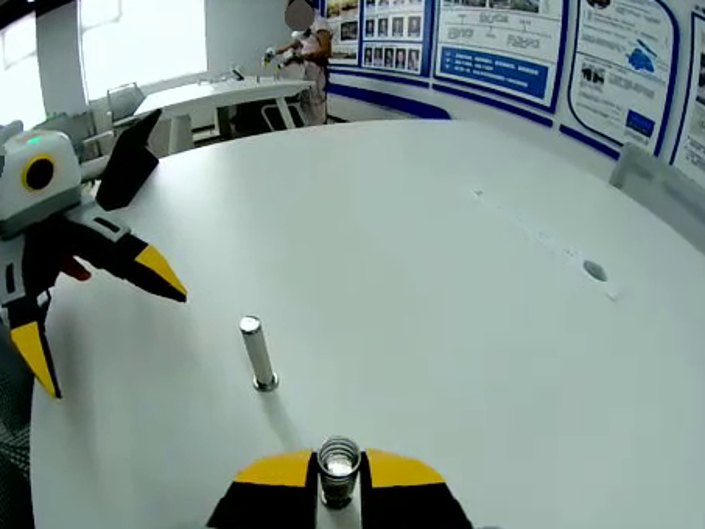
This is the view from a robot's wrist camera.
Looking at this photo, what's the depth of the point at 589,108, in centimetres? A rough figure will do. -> Around 145 cm.
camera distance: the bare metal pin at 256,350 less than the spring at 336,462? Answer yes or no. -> No
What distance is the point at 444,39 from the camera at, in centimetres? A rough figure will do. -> The camera is 221 cm from the point at 444,39.
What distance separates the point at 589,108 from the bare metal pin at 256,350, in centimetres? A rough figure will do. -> It's about 223 cm.
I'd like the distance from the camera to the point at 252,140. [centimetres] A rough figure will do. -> 68 cm.
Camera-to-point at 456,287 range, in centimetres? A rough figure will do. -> It's about 29 cm away.
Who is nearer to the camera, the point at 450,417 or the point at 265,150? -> It looks like the point at 450,417 is nearer.
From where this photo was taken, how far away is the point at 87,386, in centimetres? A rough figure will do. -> 18 cm or so.
